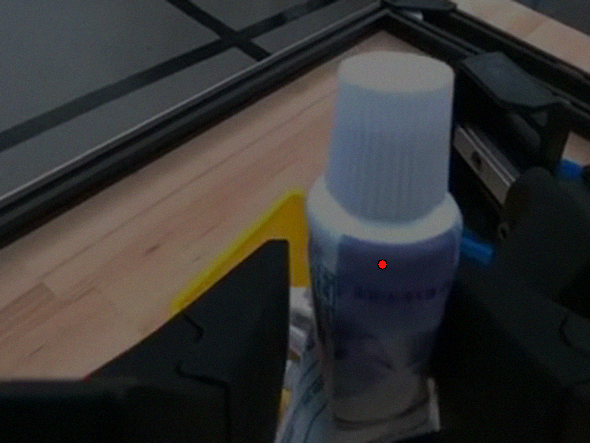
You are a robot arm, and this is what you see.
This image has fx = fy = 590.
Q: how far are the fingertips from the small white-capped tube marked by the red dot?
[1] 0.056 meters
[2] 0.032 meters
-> 2
